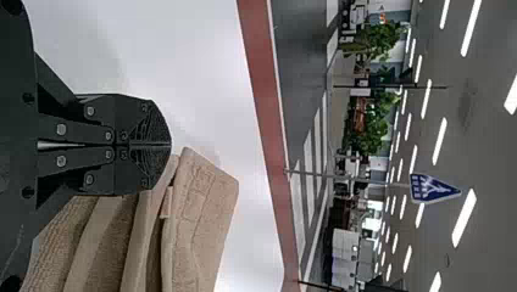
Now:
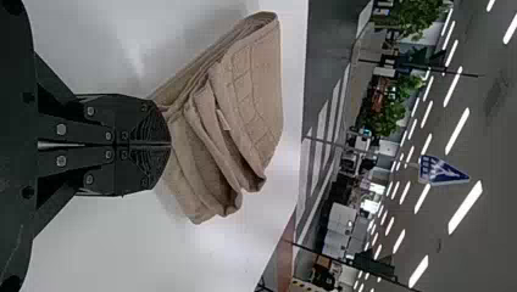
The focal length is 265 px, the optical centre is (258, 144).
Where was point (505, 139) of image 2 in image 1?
[485, 145]
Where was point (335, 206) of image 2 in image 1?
[337, 232]
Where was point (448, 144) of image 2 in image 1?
[433, 154]
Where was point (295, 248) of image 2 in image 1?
[302, 286]
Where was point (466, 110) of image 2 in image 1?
[443, 119]
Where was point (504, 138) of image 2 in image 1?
[484, 144]
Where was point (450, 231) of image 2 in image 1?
[455, 244]
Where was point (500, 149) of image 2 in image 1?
[483, 155]
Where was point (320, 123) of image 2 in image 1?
[306, 154]
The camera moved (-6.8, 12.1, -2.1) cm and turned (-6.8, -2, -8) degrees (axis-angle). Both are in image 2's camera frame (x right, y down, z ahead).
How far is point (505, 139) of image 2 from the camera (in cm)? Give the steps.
Same point in image 1: (485, 145)
Lens distortion: small
With the camera's turn undone = (485, 145) rotated by (6.8, 2, 8) degrees = (501, 146)
Shift in y = 146 − 139 = 7 px, too small to triangulate
Estimated depth ≈ 388.8 cm
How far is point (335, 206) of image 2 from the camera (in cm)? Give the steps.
Same point in image 1: (337, 232)
Lens distortion: small
With the camera's turn undone = (337, 232) rotated by (6.8, 2, 8) degrees = (334, 209)
Shift in y = 209 − 206 = 3 px, too small to triangulate
Estimated depth ≈ 807.2 cm
